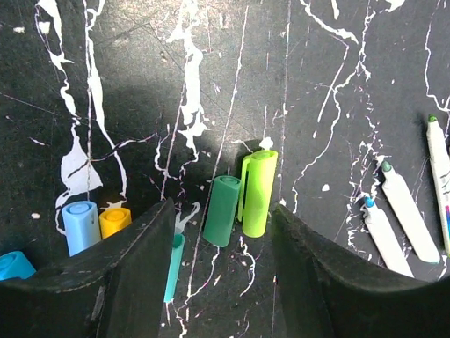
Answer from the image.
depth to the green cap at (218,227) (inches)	6.1
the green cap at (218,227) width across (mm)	12
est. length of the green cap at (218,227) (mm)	33
